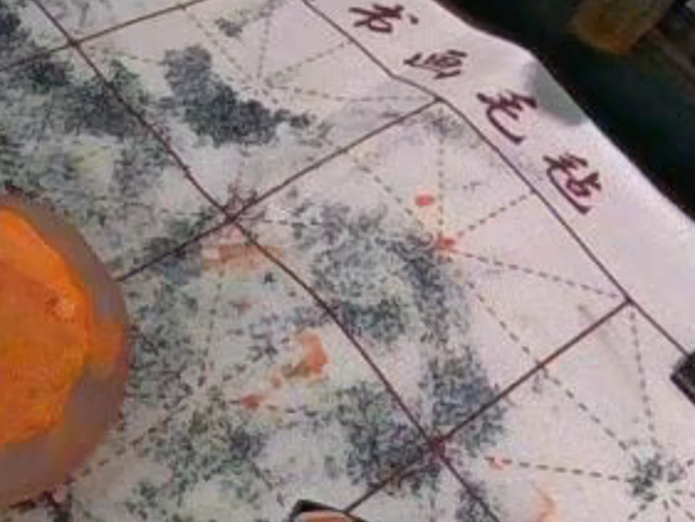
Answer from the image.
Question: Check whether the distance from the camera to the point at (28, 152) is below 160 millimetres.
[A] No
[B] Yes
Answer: A

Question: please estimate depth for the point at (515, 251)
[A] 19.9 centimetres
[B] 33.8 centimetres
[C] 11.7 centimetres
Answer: B

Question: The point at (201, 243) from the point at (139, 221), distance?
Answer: 2.2 centimetres

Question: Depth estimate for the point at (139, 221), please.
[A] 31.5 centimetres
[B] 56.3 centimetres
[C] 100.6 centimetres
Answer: A

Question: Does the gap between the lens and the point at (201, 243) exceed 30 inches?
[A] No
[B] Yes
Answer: A

